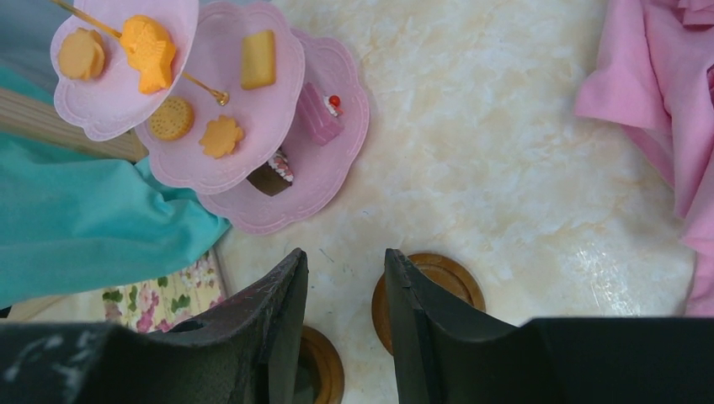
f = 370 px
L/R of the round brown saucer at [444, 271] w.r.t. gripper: right
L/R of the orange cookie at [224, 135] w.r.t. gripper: left
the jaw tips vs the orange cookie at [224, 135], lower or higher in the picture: lower
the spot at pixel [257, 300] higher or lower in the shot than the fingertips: lower
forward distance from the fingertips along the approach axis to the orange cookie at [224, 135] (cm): 19.2
